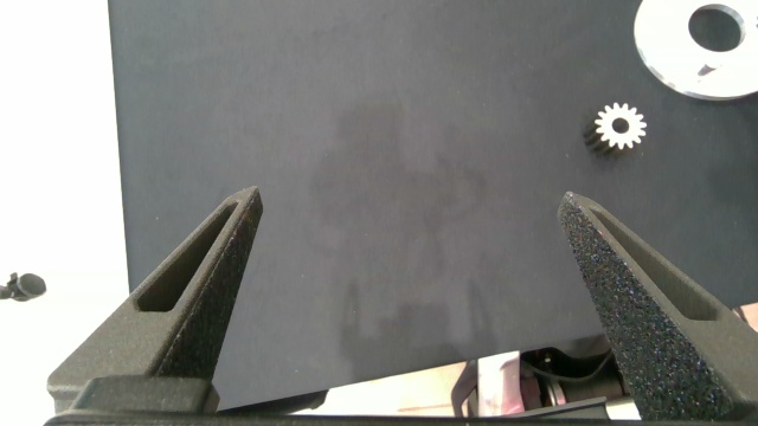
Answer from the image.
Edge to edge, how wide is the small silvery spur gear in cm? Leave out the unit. 3.8
